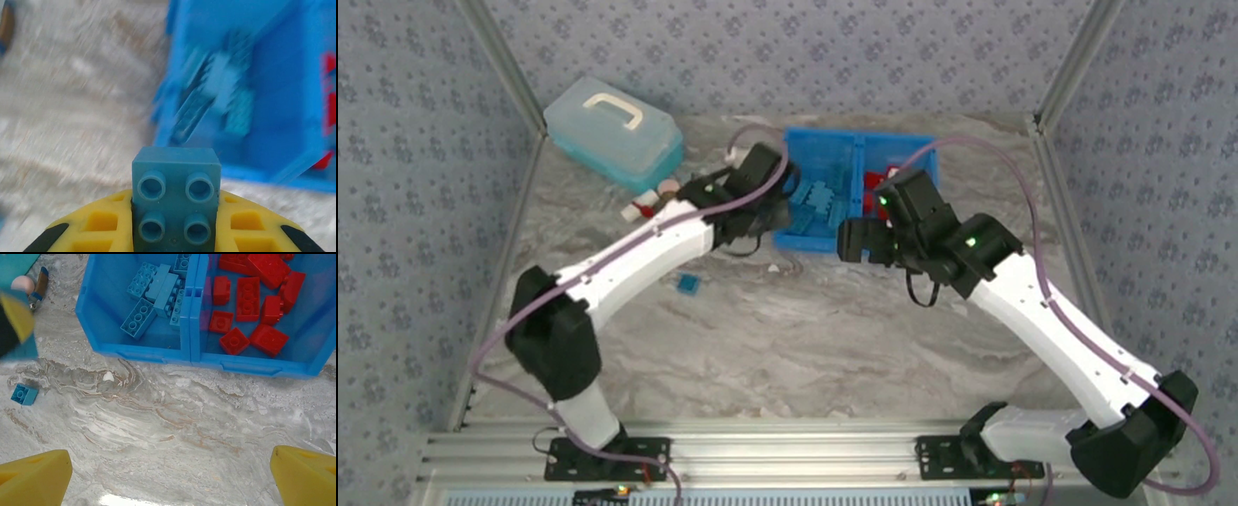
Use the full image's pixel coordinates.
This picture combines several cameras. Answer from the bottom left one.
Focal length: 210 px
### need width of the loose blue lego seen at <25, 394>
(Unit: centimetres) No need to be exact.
That'd be about 4 centimetres.

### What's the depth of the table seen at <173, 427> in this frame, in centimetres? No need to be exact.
The table seen at <173, 427> sits about 32 centimetres away.

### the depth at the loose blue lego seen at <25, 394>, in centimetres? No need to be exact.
Roughly 37 centimetres from the viewpoint.

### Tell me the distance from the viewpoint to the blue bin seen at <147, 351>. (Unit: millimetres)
Around 293 millimetres.

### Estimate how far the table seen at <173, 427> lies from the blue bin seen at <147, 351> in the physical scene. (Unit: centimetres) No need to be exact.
Looks like 12 centimetres.

